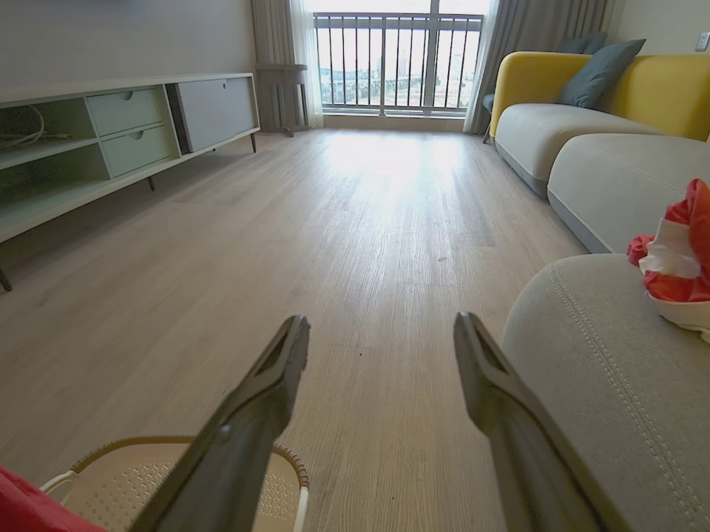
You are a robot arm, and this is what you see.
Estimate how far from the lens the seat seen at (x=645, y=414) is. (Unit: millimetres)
Roughly 268mm.
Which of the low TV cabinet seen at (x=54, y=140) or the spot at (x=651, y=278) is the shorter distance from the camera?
I'd say the spot at (x=651, y=278).
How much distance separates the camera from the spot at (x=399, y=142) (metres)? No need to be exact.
Approximately 2.97m.
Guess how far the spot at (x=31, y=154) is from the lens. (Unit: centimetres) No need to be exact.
Close to 111cm.
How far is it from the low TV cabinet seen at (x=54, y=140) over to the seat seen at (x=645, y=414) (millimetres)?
I get 1705mm.
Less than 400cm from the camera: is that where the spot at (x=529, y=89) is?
Yes
